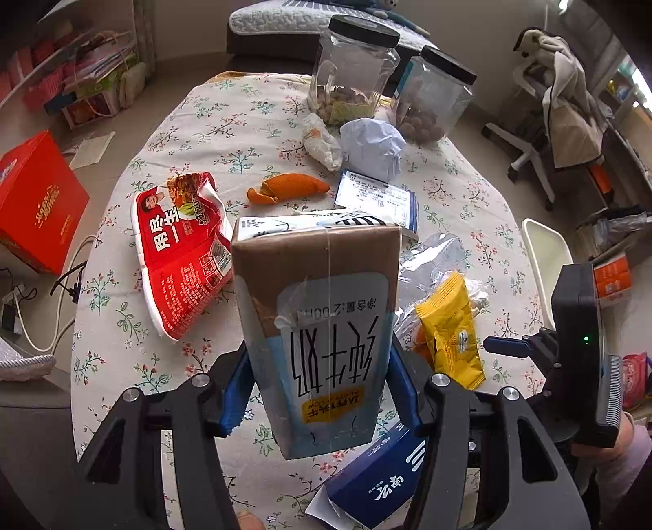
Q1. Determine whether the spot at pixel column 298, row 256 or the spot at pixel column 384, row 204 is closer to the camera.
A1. spot at pixel column 298, row 256

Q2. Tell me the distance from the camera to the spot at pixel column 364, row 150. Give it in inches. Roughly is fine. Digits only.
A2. 10

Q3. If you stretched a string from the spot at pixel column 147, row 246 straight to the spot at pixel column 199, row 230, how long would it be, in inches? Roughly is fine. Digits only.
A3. 2

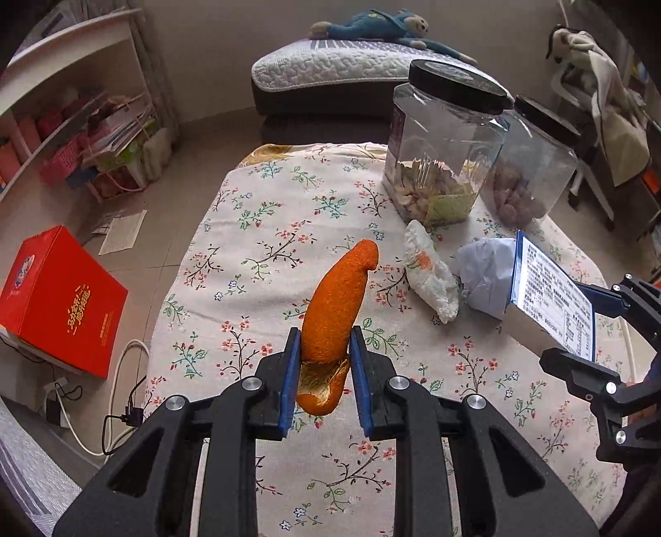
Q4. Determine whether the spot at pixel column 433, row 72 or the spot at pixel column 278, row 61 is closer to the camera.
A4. spot at pixel column 433, row 72

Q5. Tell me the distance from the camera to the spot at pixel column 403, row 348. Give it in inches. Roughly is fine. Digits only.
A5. 8

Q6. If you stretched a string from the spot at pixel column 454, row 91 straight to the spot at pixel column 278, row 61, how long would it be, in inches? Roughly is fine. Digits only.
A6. 16

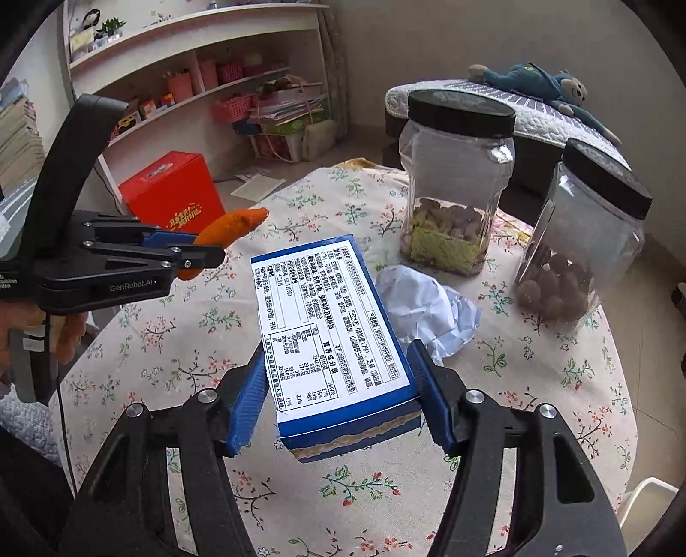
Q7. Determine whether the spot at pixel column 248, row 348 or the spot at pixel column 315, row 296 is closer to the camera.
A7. spot at pixel column 315, row 296

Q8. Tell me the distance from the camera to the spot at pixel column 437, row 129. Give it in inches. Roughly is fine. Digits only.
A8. 6

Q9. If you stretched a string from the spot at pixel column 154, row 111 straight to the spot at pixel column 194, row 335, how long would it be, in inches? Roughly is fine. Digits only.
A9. 38

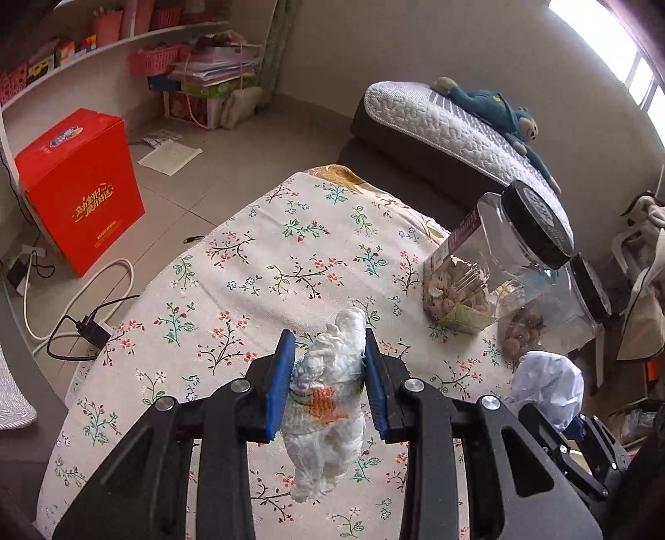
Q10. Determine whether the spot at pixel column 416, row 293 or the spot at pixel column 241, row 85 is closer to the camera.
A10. spot at pixel column 416, row 293

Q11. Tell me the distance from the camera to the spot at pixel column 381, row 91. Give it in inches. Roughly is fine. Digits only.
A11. 16

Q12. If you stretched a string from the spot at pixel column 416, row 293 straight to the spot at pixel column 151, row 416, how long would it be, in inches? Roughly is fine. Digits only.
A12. 11

